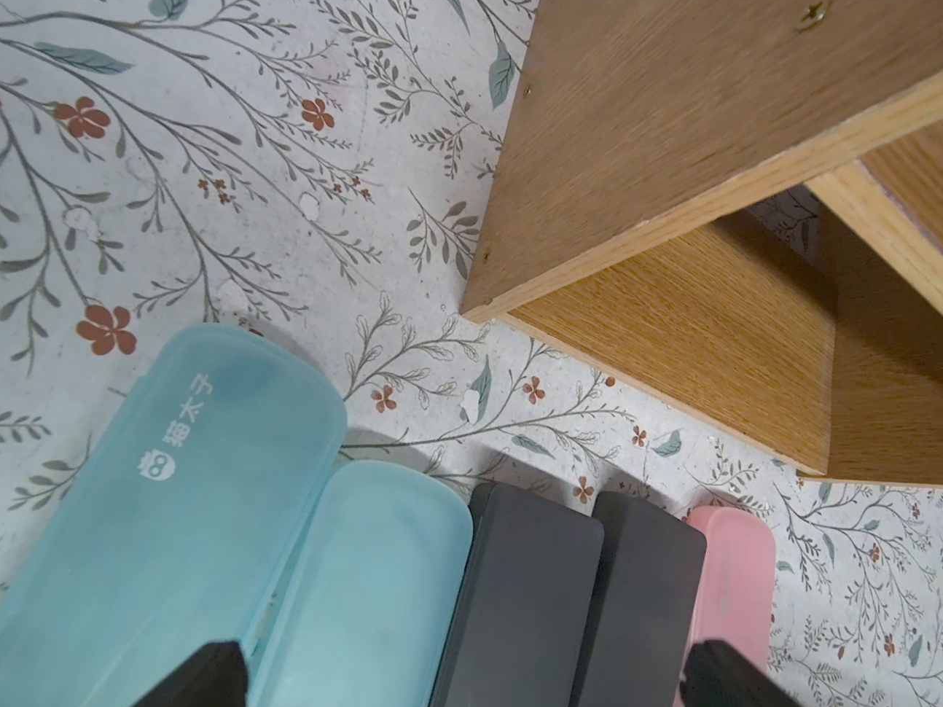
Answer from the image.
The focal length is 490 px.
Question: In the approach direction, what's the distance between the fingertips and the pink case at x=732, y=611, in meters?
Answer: 0.163m

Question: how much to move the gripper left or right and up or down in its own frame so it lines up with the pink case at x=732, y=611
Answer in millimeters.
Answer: right 168mm / down 179mm

